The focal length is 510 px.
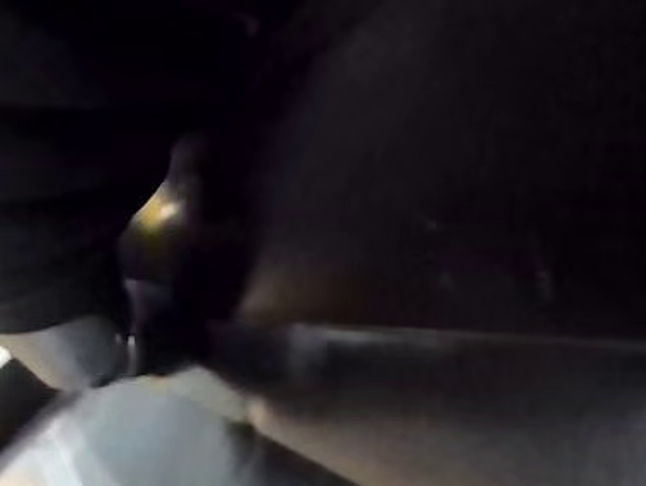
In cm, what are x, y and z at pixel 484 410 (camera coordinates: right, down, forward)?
(1.7, 1.8, 5.3)

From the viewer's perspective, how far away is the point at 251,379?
8.8cm

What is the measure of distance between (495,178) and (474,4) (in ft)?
0.059

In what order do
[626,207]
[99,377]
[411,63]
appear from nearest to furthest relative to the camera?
[626,207]
[411,63]
[99,377]

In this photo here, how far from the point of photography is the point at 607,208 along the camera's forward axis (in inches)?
1.78

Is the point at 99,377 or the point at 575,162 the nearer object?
the point at 575,162

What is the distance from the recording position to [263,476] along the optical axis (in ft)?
0.267

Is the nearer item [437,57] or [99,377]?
[437,57]

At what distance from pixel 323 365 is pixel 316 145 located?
0.104 ft

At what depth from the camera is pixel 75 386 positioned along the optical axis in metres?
0.096

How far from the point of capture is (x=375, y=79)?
68 millimetres

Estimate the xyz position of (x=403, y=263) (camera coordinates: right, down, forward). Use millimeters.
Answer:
(10, 3, 63)

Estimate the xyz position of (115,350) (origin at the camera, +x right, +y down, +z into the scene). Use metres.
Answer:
(-0.040, 0.021, 0.096)

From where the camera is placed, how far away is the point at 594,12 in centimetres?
4.6

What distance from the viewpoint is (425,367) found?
0.060 meters

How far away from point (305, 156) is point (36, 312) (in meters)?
0.048

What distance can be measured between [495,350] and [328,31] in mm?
48

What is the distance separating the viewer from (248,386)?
8.9 cm

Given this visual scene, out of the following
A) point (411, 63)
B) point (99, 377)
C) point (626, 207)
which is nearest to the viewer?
point (626, 207)

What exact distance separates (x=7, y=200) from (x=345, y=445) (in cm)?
5.3

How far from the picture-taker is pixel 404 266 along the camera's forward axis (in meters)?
0.063

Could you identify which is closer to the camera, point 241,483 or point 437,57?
point 437,57
